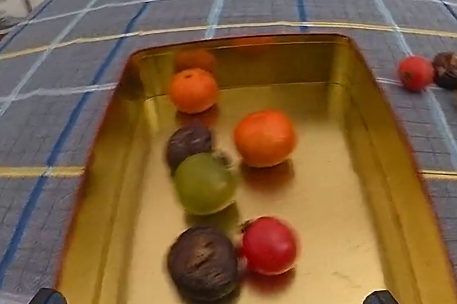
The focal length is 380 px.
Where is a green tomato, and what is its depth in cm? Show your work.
Position in the image: (205, 185)
Endpoints: (190, 156), (218, 211)
Span in pixels = sqrt((218 - 190)**2 + (211 - 156)**2) = 62 px
Physical span ~ 3.5 cm
Distance from the camera = focal length * physical span / span in pixels = 380 * 3.5 / 62 = 21.5 cm
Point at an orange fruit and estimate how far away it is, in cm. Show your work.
Position in the image: (265, 137)
Endpoints: (236, 149), (294, 128)
Span in pixels = sqrt((294 - 236)**2 + (149 - 128)**2) = 62 px
Physical span ~ 3.9 cm
Distance from the camera = focal length * physical span / span in pixels = 380 * 3.9 / 62 = 23.9 cm
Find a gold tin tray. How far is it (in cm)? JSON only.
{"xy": [351, 194], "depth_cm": 23.2}
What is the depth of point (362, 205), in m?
0.226
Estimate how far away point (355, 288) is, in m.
0.191
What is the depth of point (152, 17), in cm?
44.9
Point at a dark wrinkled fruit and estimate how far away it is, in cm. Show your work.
Position in the image: (202, 258)
Endpoints: (191, 228), (215, 300)
Span in pixels = sqrt((215 - 191)**2 + (300 - 228)**2) = 76 px
Physical span ~ 3.9 cm
Distance from the camera = focal length * physical span / span in pixels = 380 * 3.9 / 76 = 19.5 cm
